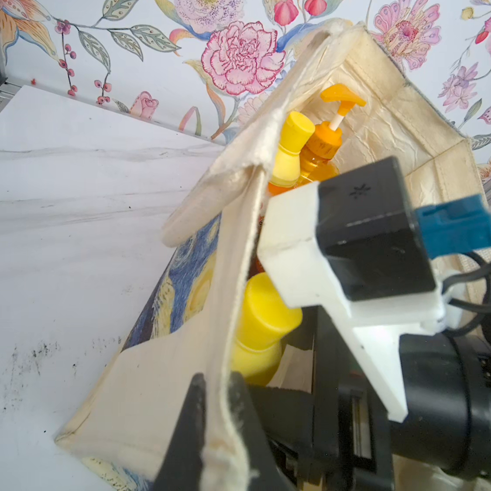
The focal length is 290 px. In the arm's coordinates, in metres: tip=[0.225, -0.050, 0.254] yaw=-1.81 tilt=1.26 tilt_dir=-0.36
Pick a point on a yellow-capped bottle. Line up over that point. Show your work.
Yellow-capped bottle: at (262, 327)
Spot straight below the gripper: (124, 477)
Error right in the picture ≈ 0.023 m
Error up in the picture ≈ 0.028 m
Picture right, in the arm's axes = (cos(yaw), sin(yaw)) = (cos(-1.81), sin(-1.81)) = (-0.237, -0.972)
Picture up, in the arm's axes = (-sin(yaw), cos(yaw)) = (0.972, -0.237)
Move = error right × picture right + error up × picture up = 0.023 × (-0.237, -0.972) + 0.028 × (0.972, -0.237) = (0.022, -0.029) m
Goal = tip + move = (0.225, -0.050) + (0.022, -0.029) = (0.247, -0.079) m
Distance to move = √(0.022² + (-0.029)²) = 0.036 m
Lined up before the move (within 0.02 m)? 0.036 ≥ 0.02, so no
